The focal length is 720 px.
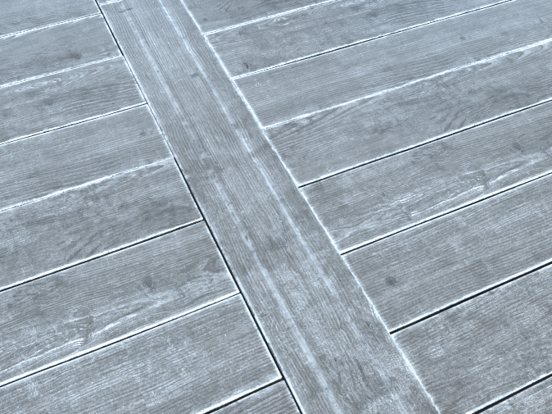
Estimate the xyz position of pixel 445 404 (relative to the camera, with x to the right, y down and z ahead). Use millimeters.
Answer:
(278, 320, 1266)

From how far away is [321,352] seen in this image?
4.24 feet

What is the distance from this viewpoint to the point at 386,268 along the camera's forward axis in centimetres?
141

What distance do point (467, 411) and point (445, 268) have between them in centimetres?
27

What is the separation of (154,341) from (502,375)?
1.96 ft

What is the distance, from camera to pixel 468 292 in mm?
1395

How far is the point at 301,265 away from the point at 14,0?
1039 millimetres

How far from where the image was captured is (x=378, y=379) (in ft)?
4.18

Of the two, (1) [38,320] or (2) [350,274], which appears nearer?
(1) [38,320]

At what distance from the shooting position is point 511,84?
1741 millimetres

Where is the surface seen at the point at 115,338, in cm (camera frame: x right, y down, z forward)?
(-28, 23, 128)

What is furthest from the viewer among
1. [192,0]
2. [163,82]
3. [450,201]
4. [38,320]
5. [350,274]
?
[192,0]

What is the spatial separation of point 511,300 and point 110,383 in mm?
734

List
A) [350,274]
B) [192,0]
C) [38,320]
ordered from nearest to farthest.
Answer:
[38,320], [350,274], [192,0]

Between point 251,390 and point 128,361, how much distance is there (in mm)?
213

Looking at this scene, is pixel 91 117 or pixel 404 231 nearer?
pixel 404 231

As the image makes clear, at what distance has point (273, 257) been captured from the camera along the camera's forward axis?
4.57ft

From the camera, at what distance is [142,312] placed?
1310 mm

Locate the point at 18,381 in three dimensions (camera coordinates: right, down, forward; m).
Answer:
(-0.42, 0.28, 1.22)

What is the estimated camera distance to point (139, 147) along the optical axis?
153 cm

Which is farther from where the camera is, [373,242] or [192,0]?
[192,0]

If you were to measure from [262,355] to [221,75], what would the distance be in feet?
2.26

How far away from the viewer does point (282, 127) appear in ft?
5.24
